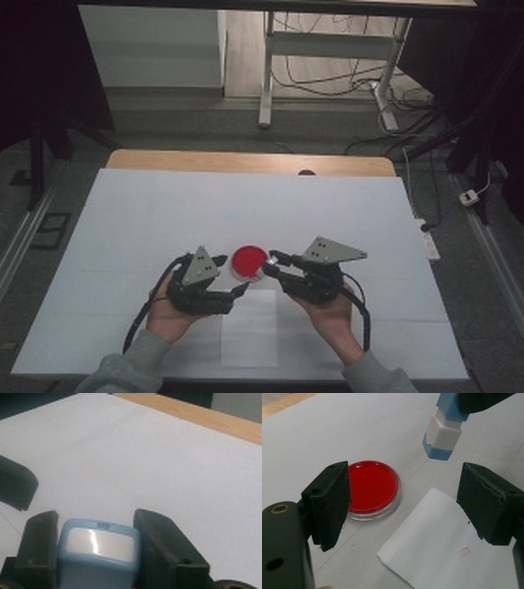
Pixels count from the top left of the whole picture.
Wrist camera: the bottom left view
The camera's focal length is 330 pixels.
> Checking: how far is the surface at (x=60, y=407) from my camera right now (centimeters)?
54.5 cm
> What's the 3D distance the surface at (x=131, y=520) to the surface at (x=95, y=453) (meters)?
0.136 m
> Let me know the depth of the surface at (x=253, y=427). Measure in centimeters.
52.4 cm
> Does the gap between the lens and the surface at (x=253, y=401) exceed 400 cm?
No
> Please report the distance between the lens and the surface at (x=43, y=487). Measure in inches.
14.0 in
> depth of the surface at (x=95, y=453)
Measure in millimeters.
418 mm
